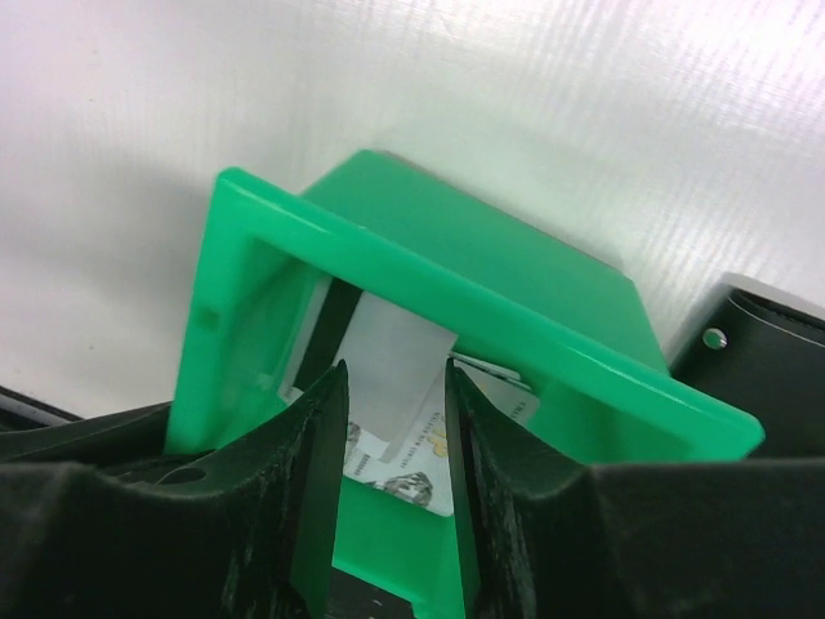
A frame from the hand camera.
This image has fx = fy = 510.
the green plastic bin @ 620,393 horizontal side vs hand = right
